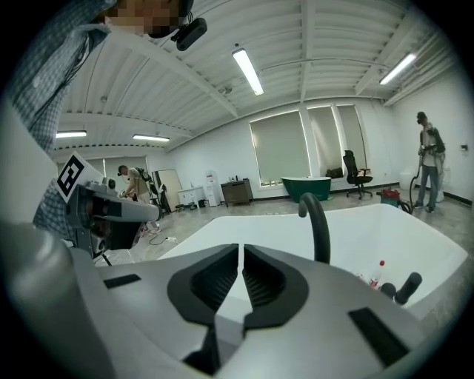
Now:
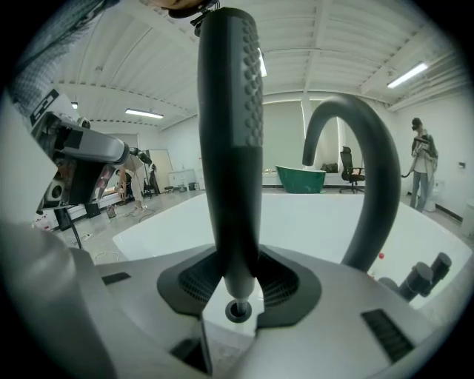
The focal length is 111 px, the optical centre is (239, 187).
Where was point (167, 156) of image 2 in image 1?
[175, 176]
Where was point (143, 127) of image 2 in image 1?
[150, 149]
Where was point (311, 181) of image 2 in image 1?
[317, 189]
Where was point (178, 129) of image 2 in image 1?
[184, 149]
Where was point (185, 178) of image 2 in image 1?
[195, 196]
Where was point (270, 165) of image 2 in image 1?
[276, 177]
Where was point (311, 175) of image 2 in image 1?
[316, 183]
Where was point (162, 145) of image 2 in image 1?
[170, 165]
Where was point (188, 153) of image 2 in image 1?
[195, 172]
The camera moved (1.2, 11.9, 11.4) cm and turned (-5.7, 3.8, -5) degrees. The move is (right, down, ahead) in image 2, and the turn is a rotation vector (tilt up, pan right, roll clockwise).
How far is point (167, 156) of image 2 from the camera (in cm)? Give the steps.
In image 1: (175, 176)
Lens distortion: too large to triangulate
Depth ≈ 464.0 cm
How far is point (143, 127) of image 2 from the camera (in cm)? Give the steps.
In image 1: (150, 149)
Lens distortion: too large to triangulate
Depth ≈ 370.4 cm
